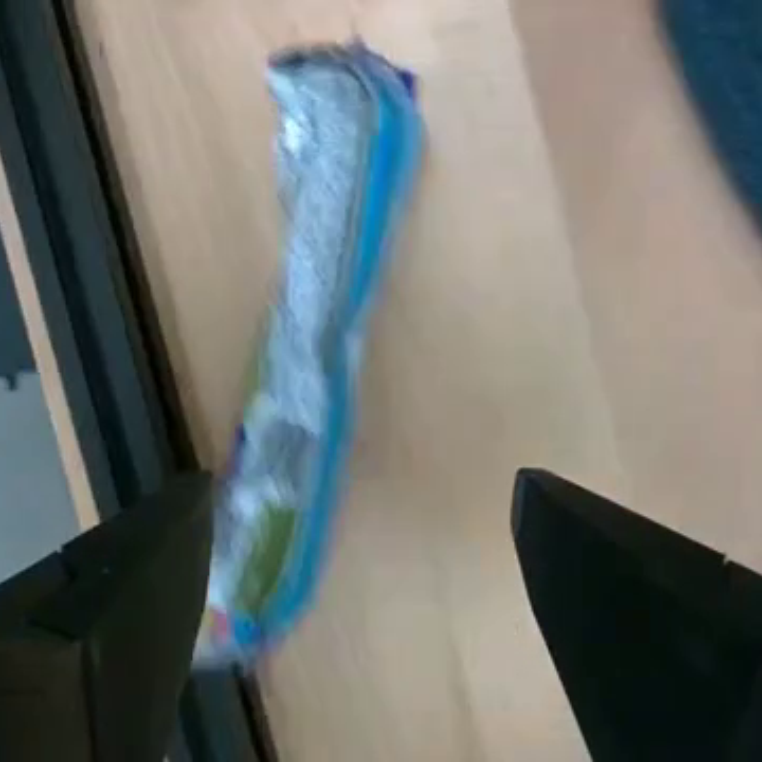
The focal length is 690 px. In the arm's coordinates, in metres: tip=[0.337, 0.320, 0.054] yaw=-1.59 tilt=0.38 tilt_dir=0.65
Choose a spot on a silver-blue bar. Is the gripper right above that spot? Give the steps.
Silver-blue bar: pixel (310, 363)
Going straight down, the gripper lands at: (385, 453)
Gap right in the picture ≈ -0.012 m
Gap up in the picture ≈ 0.023 m
Picture right, in the arm's axes = (cos(yaw), sin(yaw)) = (cos(-1.59), sin(-1.59)) = (-0.019, -1.000)
Picture up, in the arm's axes = (-sin(yaw), cos(yaw)) = (1.000, -0.019)
Move = gap right · picture right + gap up · picture up = -0.012 · (-0.019, -1.000) + 0.023 · (1.000, -0.019) = (0.023, 0.012) m
Goal = tip + move = (0.337, 0.320) + (0.023, 0.012) = (0.360, 0.332) m
Distance to move = √(0.023² + 0.012²) = 0.026 m
Lined up (within 0.02 m)? 0.026 ≥ 0.02, so no
